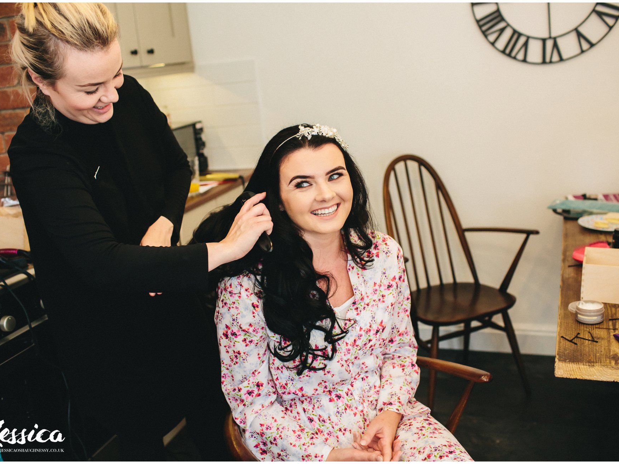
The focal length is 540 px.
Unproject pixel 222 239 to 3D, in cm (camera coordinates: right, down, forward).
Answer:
(-23, 2, 144)

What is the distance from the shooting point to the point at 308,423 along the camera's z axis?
1.44 meters

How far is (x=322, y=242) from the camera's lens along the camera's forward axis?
154cm

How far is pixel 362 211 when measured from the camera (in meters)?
1.63

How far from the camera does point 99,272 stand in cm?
118

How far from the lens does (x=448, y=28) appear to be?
8.44 ft

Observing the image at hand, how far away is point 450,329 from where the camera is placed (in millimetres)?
3028

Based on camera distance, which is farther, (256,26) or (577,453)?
(256,26)

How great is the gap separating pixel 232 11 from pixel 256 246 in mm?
1878

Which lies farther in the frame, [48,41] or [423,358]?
[423,358]

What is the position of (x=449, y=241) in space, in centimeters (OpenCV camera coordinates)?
(74, 5, 287)

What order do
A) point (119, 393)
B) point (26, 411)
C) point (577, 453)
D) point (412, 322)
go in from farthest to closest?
point (412, 322)
point (577, 453)
point (26, 411)
point (119, 393)

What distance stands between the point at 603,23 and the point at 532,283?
4.10 feet

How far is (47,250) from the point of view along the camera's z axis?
1.29m

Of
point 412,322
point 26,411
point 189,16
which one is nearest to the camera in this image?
point 26,411

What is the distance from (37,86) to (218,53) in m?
1.89

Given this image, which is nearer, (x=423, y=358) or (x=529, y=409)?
(x=423, y=358)

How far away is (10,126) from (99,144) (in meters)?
1.16

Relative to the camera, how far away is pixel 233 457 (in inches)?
54.1

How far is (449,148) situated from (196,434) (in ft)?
5.98

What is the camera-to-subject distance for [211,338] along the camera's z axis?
1.63 m

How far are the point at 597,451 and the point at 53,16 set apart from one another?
7.50ft

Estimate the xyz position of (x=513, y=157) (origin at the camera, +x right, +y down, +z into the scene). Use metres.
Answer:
(0.99, -0.36, 2.64)
